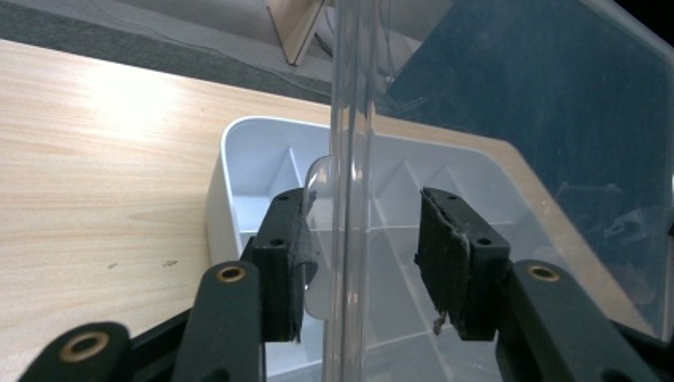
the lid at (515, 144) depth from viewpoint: 169 mm
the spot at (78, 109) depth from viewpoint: 265 mm
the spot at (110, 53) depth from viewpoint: 1173 mm
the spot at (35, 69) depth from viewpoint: 267 mm
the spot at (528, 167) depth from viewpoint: 172 mm
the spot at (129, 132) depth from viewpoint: 274 mm
